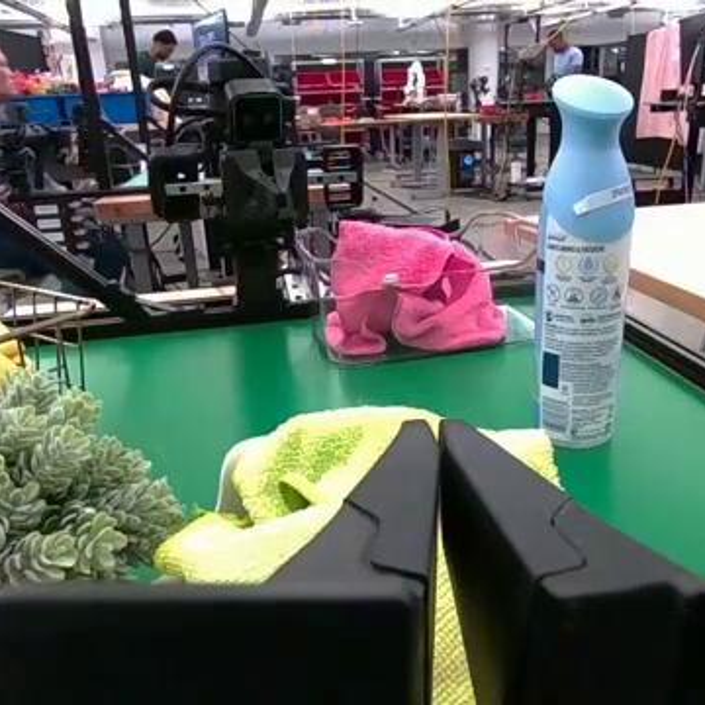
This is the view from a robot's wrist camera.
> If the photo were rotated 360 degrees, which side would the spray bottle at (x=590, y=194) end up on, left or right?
Right.
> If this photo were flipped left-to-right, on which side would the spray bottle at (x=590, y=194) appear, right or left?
Left.
